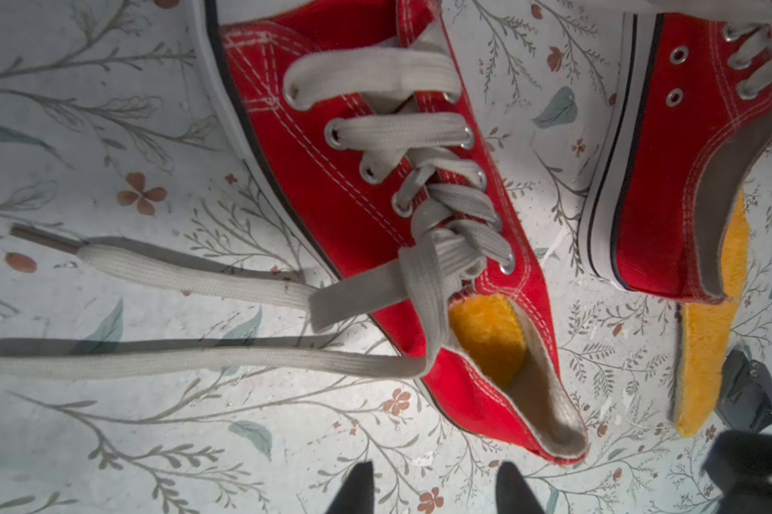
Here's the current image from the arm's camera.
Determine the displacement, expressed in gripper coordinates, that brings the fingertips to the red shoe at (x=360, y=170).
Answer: Left 2.3 cm / up 6.1 cm / forward 6.2 cm.
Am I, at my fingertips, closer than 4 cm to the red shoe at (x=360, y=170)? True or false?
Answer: False.
